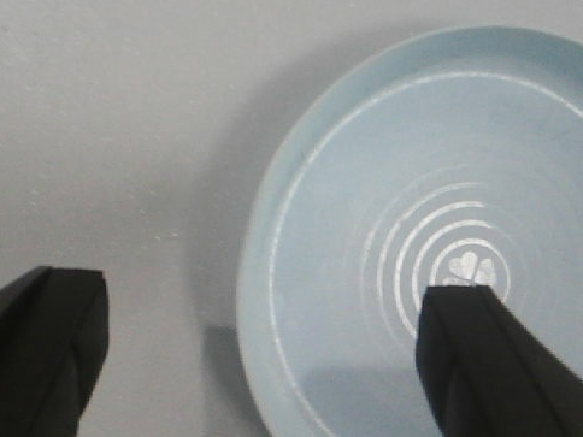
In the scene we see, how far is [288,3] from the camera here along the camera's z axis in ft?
0.675

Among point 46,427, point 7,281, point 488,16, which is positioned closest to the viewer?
point 46,427

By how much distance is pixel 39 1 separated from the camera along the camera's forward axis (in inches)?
7.49

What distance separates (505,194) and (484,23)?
64mm

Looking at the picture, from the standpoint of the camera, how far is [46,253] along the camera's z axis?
0.658 ft

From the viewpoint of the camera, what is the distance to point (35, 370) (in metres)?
0.082

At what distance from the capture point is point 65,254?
20.2 cm

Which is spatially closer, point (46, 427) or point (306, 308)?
point (46, 427)

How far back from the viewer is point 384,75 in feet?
0.704

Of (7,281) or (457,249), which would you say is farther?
(457,249)

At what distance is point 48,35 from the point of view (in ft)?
0.630

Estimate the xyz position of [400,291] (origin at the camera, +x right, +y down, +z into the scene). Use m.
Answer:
(0.040, 0.027, 0.222)

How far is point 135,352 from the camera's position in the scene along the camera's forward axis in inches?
8.28

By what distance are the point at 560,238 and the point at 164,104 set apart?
16.0 cm

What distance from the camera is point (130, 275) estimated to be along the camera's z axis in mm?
207

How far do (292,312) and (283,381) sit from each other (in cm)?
2.4

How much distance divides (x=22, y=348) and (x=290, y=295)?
5.27 inches

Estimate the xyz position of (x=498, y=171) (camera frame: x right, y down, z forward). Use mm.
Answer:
(79, -18, 227)

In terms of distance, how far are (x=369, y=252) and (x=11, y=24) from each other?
14.5 centimetres

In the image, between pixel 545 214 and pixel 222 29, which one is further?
pixel 545 214

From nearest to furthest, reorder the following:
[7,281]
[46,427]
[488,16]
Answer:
[46,427] < [7,281] < [488,16]

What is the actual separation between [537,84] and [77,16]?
170 mm

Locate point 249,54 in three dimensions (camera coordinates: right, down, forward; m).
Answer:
(-0.015, -0.058, 0.205)
